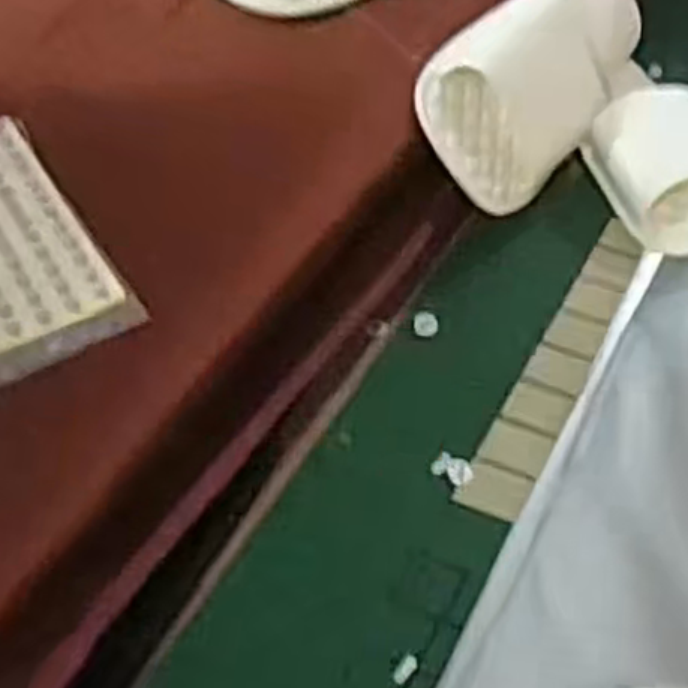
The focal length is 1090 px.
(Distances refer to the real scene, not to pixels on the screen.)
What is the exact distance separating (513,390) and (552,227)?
139 mm

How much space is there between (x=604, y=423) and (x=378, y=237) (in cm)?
16.2

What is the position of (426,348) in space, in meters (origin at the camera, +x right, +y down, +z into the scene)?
(0.051, 0.003, 0.655)

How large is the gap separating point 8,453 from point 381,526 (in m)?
0.176

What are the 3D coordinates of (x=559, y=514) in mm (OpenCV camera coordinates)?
(112, 89, 553)

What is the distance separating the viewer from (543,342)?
647 mm

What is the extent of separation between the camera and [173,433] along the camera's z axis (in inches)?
20.60

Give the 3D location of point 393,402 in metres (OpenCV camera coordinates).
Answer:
(0.030, 0.033, 0.625)

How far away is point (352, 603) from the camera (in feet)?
1.750

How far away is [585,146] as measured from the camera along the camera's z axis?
2.384 ft

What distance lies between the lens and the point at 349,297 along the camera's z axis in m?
0.599

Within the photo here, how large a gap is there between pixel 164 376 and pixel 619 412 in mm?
242

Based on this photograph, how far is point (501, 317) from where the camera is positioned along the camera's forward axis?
26.23 inches

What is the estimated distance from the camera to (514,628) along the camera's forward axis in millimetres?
510

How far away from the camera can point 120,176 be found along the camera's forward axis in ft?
2.102

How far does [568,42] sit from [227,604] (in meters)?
0.397

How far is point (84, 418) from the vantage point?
531 millimetres
